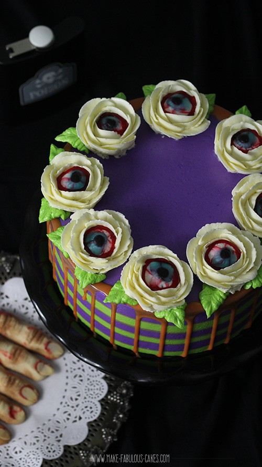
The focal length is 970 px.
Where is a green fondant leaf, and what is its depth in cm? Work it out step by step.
Pixel: (211, 298)
Endpoints: (207, 317), (215, 287)
Size in the image = √((215 - 207)² + (317 - 287)²) = 31 px
True size ≈ 2.6 cm
Distance from the camera = focal length × true size / size in the image = 970 × 2.6 / 31 = 81.4 cm
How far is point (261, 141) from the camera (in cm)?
88.7
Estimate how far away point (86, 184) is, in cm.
85.8
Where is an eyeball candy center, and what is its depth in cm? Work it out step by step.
Pixel: (160, 274)
Endpoints: (142, 269), (179, 280)
Size in the image = √((179 - 142)² + (280 - 269)²) = 39 px
True size ≈ 3.3 cm
Distance from the camera = focal length × true size / size in the image = 970 × 3.3 / 39 = 82.1 cm
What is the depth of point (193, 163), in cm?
89.8
